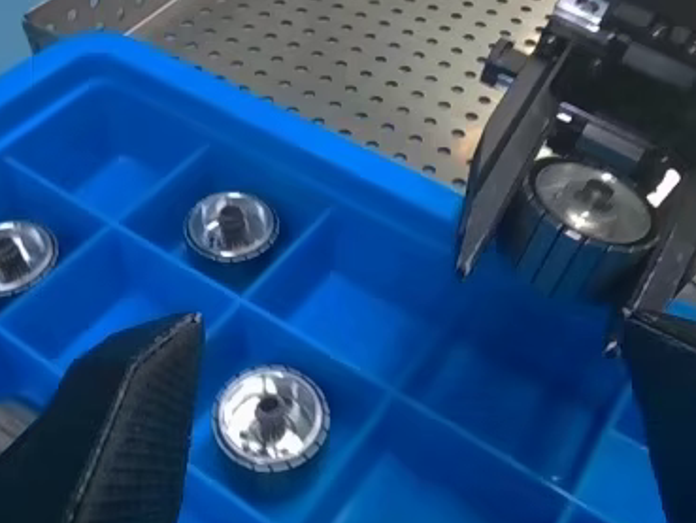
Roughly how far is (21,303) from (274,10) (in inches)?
9.72

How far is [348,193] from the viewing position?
24.7 centimetres

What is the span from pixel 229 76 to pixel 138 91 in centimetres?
10.1

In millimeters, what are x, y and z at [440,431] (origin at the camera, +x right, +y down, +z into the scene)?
(26, 47, 205)

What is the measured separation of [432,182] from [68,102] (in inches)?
5.60

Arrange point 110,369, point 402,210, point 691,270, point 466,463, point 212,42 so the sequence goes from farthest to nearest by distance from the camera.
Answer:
point 212,42 → point 402,210 → point 466,463 → point 691,270 → point 110,369

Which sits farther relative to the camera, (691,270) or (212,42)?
(212,42)

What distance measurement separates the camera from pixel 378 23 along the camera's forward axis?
40.7cm

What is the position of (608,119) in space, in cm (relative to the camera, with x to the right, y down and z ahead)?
(7.1, -3.9, 20.4)

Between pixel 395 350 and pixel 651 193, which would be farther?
pixel 395 350

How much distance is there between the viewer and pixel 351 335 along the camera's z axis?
0.816 ft

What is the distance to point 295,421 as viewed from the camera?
8.38 inches

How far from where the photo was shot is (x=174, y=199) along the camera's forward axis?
26.8cm

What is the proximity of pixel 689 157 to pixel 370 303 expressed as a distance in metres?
0.111

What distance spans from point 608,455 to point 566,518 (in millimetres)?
39

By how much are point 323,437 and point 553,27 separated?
12.9 centimetres

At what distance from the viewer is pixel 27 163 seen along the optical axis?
0.266 meters

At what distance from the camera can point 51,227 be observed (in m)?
0.262

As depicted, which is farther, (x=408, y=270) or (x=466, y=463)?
(x=408, y=270)

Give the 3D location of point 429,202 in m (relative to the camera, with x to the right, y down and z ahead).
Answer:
(0.025, -0.018, 0.235)

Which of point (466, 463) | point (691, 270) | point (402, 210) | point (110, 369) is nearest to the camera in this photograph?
point (110, 369)

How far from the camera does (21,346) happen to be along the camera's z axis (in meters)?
0.213

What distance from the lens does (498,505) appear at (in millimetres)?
207
